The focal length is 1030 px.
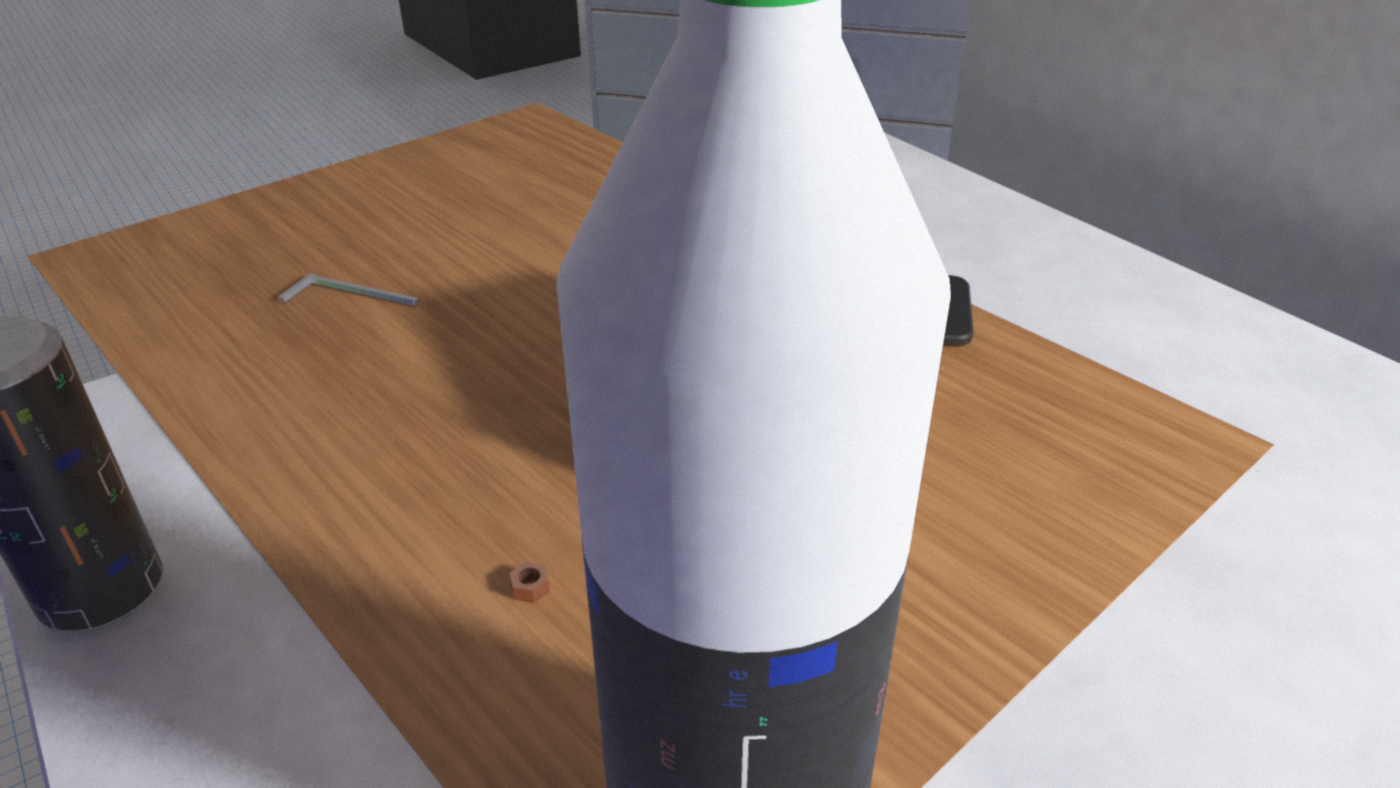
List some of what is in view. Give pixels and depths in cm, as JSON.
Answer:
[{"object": "nut", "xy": [529, 575], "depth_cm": 47.0}]

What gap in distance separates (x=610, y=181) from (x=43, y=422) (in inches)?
11.71

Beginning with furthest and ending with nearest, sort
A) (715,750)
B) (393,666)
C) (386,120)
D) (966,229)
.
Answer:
(386,120) > (966,229) > (393,666) > (715,750)

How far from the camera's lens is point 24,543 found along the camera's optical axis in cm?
41.3

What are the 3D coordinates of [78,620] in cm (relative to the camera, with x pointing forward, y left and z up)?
(44.1, 26.7, -9.7)

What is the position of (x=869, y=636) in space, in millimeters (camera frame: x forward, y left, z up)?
(258, -43, -61)

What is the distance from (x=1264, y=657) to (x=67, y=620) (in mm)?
510

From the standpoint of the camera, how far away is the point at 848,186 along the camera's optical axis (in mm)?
197

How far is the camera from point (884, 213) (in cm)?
20.3

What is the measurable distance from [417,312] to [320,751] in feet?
1.061

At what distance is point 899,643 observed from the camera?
0.442 m

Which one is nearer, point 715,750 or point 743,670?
point 743,670

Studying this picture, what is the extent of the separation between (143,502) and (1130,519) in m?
0.491

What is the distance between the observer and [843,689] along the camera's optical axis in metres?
0.263

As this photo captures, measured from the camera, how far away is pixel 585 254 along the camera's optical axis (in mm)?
216

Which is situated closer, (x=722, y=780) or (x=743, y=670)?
(x=743, y=670)

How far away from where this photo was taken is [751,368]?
0.197m

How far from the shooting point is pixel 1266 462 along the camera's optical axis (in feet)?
1.769
